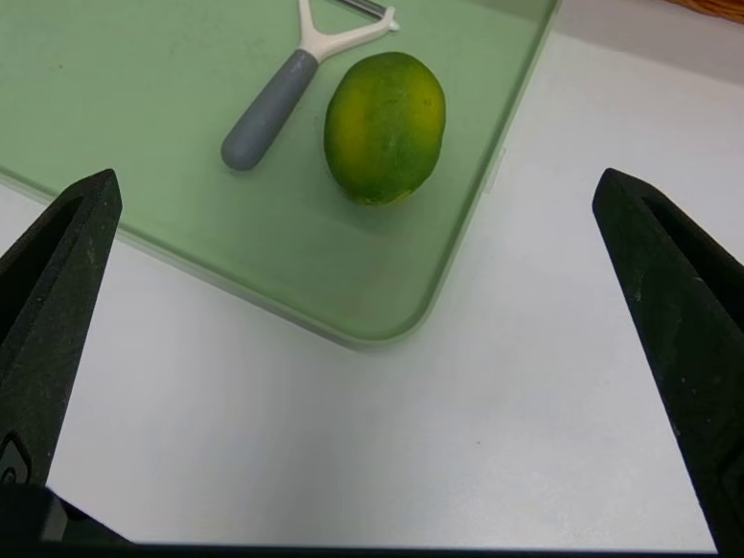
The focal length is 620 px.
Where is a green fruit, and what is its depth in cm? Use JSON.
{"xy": [387, 104], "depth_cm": 31.0}
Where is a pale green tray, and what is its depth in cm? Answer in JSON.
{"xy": [115, 46], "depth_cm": 42.4}
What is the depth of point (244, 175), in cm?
38.0
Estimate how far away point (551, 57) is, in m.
0.377
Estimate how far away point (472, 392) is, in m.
0.324
